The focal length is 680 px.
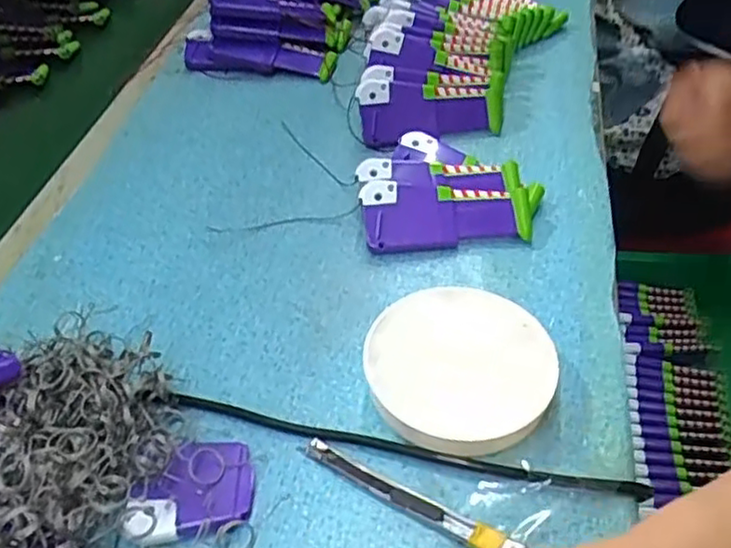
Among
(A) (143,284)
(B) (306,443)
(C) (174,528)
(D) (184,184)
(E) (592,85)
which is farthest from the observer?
(E) (592,85)

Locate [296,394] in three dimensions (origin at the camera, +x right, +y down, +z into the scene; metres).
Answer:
(-0.041, 0.072, 0.408)

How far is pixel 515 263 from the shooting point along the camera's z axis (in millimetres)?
473

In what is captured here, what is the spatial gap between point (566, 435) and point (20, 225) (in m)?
0.41

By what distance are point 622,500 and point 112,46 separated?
0.67 m

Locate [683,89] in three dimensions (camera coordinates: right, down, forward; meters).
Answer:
(0.259, -0.150, 0.548)

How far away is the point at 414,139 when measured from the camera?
1.755ft

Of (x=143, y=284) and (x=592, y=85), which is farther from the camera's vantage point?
(x=592, y=85)

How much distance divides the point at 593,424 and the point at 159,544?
23.9cm

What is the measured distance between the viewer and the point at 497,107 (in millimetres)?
583

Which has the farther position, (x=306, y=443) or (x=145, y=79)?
(x=145, y=79)

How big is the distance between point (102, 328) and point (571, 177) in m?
0.36

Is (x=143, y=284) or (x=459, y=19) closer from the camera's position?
(x=143, y=284)

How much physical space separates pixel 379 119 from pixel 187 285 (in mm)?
208

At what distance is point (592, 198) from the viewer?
519mm

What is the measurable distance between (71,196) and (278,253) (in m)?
0.18

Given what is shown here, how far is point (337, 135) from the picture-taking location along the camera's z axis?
581mm

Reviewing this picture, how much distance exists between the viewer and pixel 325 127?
0.59 m

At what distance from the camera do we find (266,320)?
1.465 feet

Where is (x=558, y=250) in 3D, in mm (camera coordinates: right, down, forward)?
(137, -17, 480)

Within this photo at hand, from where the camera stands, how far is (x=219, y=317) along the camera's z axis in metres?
0.45

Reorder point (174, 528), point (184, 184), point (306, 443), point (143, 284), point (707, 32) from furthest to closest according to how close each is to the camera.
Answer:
point (707, 32), point (184, 184), point (143, 284), point (306, 443), point (174, 528)

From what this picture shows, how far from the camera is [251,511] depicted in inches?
13.98
